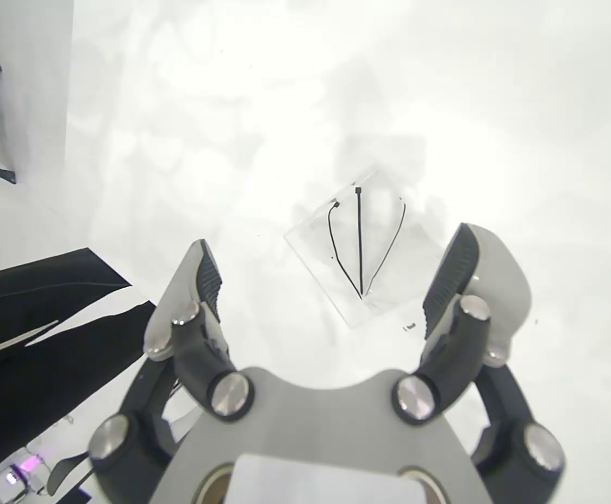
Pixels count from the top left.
(1) the spot at pixel column 266, row 150 further from lens than the spot at pixel column 138, row 174
Solution: No
(2) Estimate how far from the lens the spot at pixel column 382, row 1 is. [mm]
Solution: I'd estimate 147 mm.
(3) Can you tell me which is farther away, the spot at pixel column 512, row 87 or the spot at pixel column 305, row 58?
Solution: The spot at pixel column 305, row 58 is more distant.
(4) Depth check: which is nearer the camera, the spot at pixel column 88, row 211 or the spot at pixel column 397, row 86?
Solution: The spot at pixel column 397, row 86.
(5) What is the direct line distance between the spot at pixel column 382, row 1 and the spot at pixel column 266, row 150 in mm?
Solution: My estimate is 141 mm.
